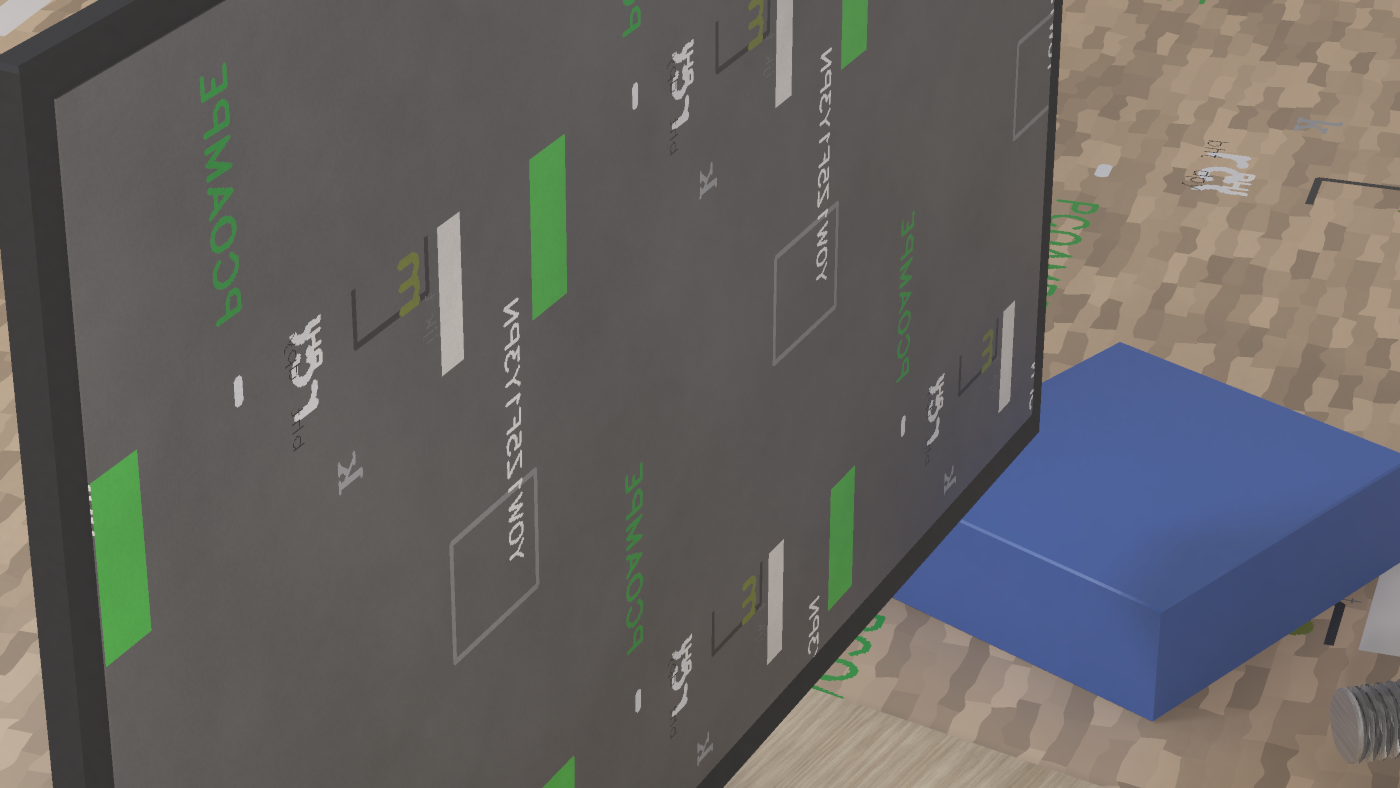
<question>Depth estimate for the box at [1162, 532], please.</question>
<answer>Looks like 1.215m.</answer>
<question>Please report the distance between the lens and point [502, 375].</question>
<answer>Maybe 0.807m.</answer>
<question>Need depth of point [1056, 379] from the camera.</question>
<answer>Point [1056, 379] sits about 1.316m away.</answer>
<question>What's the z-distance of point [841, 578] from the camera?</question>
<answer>1.033m.</answer>
